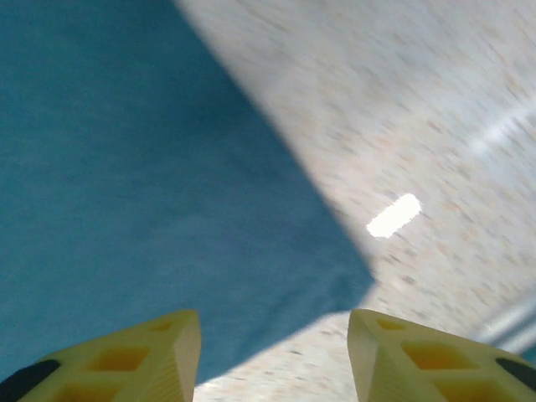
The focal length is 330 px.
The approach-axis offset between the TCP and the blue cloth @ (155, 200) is 0.083 metres.
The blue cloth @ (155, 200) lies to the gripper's left.
